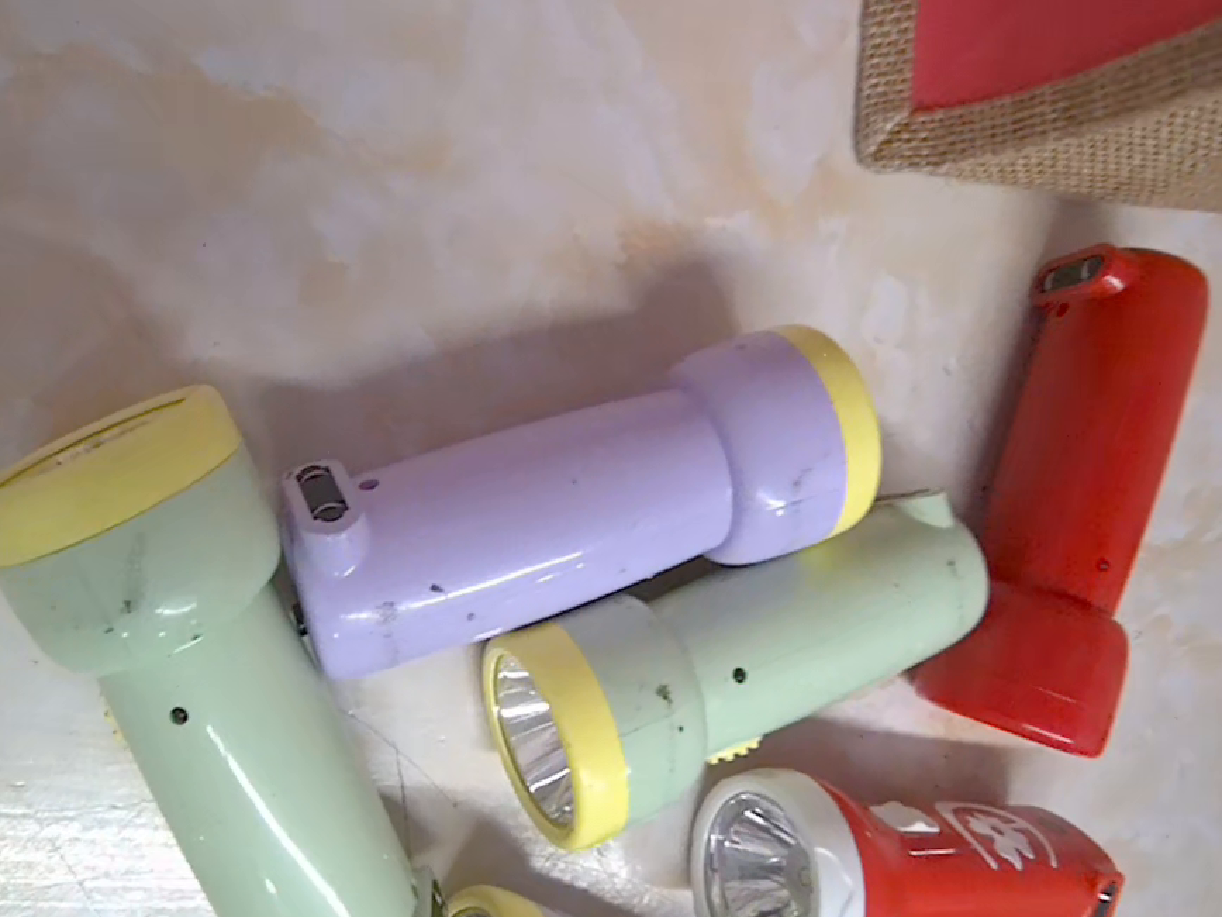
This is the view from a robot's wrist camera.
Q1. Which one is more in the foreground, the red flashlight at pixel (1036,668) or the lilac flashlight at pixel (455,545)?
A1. the lilac flashlight

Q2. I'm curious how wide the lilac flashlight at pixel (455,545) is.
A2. 34 millimetres

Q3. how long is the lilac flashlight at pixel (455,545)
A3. 119 millimetres

